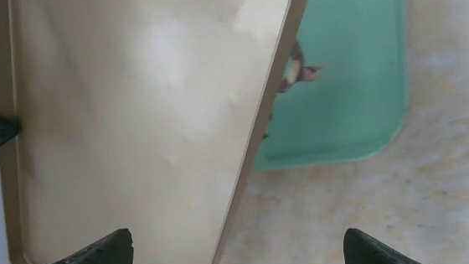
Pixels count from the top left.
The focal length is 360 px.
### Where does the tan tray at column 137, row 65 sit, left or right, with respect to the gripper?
left

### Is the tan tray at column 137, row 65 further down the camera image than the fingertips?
no

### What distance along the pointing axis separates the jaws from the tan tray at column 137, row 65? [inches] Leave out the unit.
4.0

